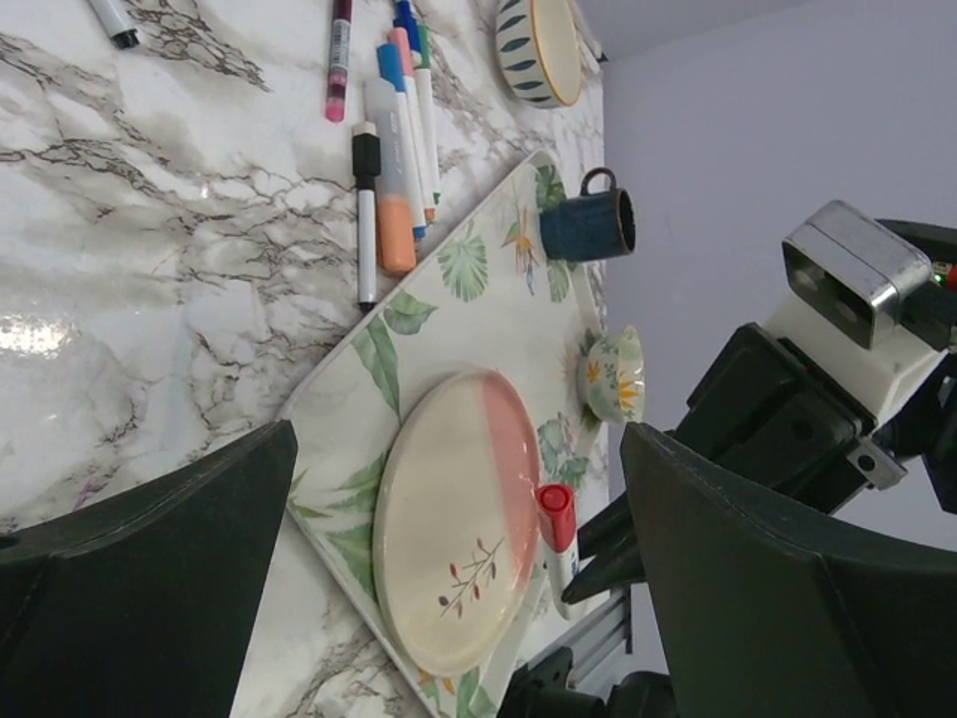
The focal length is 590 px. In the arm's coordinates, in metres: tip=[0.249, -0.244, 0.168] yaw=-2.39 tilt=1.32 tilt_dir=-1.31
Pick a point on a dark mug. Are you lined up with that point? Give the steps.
Dark mug: pixel (589, 228)
Going straight down, the gripper lands at: (115, 444)
Error right in the image: about 0.378 m
Error up in the image: about 0.205 m
Image right, in the arm's axes = (cos(yaw), sin(yaw)) = (cos(-2.39), sin(-2.39)) = (-0.731, -0.683)
Image up, in the arm's axes = (-sin(yaw), cos(yaw)) = (0.683, -0.731)
Move = error right * image right + error up * image up = 0.378 * (-0.731, -0.683) + 0.205 * (0.683, -0.731) = (-0.136, -0.408) m
New position = tip + move = (0.249, -0.244) + (-0.136, -0.408) = (0.113, -0.652) m
Distance to move = sqrt((-0.136)^2 + (-0.408)^2) = 0.430 m
Lined up (within 0.02 m)? 0.430 >= 0.02, so no
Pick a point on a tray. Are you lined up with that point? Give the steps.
Tray: pixel (486, 305)
Going straight down, the gripper lands at: (115, 444)
Error right in the image: about 0.273 m
Error up in the image: about 0.114 m
Image right, in the arm's axes = (cos(yaw), sin(yaw)) = (cos(-2.39), sin(-2.39)) = (-0.731, -0.683)
Image up, in the arm's axes = (-sin(yaw), cos(yaw)) = (0.683, -0.731)
Move = error right * image right + error up * image up = 0.273 * (-0.731, -0.683) + 0.114 * (0.683, -0.731) = (-0.122, -0.270) m
New position = tip + move = (0.249, -0.244) + (-0.122, -0.270) = (0.127, -0.514) m
Distance to move = sqrt((-0.122)^2 + (-0.270)^2) = 0.296 m
Lined up (within 0.02 m)? 0.296 >= 0.02, so no
